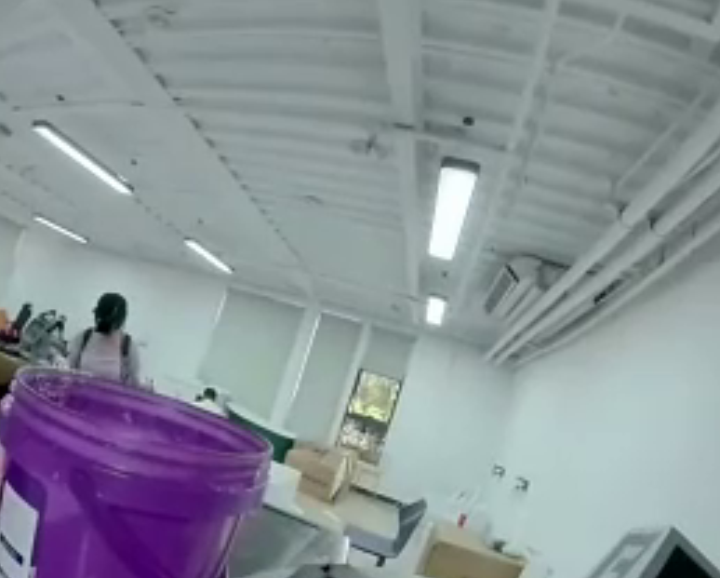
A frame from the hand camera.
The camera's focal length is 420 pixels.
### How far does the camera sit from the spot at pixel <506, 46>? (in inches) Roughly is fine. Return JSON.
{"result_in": 67}

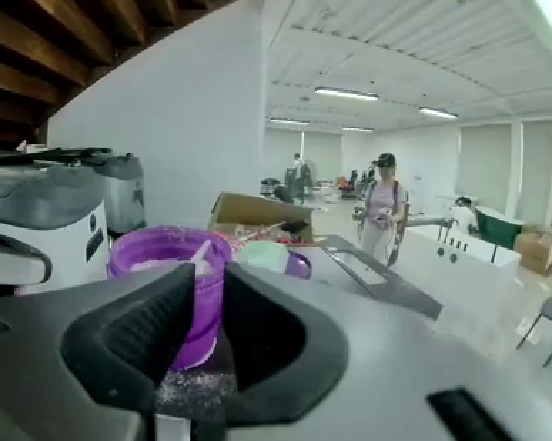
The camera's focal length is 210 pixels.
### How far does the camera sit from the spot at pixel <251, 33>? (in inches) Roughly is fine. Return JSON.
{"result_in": 49}

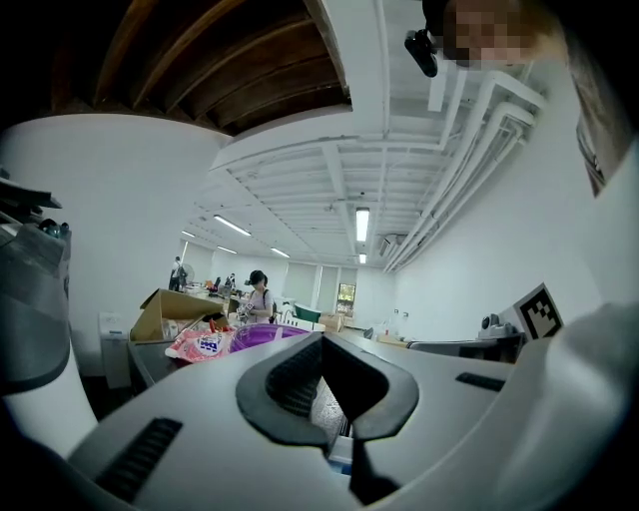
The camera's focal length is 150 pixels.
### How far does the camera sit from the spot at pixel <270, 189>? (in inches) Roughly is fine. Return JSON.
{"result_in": 94}

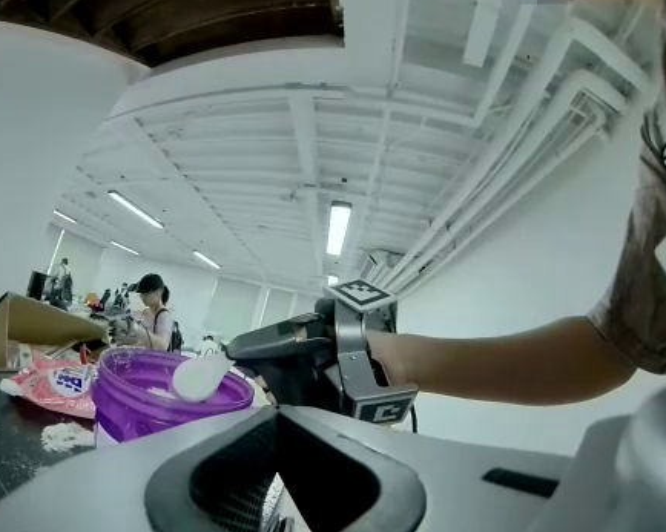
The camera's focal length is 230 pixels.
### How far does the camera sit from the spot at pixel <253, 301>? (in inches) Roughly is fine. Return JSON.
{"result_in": 168}

